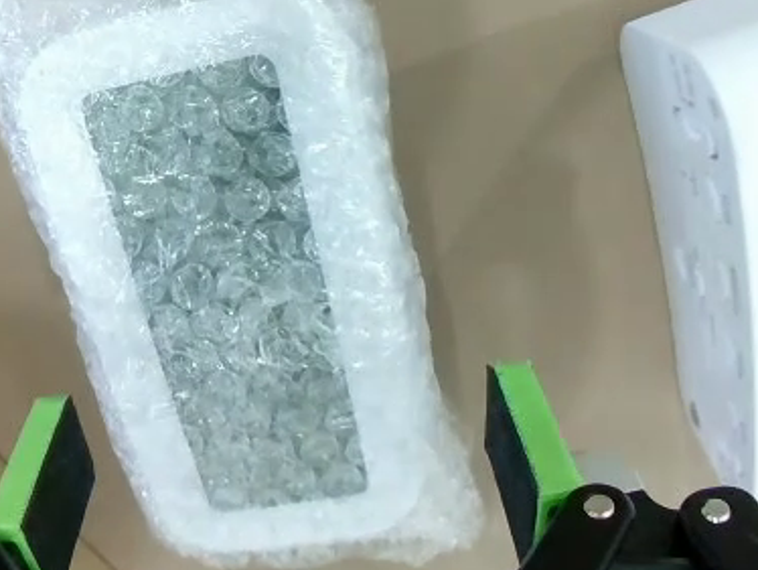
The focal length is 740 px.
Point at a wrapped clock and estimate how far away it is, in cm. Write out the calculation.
Position in the image: (230, 303)
Opposite edges: (64, 285), (403, 223)
Apparent size = √((403 - 64)² + (285 - 223)²) = 345 px
True size ≈ 7.4 cm
Distance from the camera = focal length · true size / apparent size = 740 · 7.4 / 345 = 15.9 cm
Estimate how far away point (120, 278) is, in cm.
15.5
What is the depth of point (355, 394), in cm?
16.1
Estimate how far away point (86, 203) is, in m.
0.150
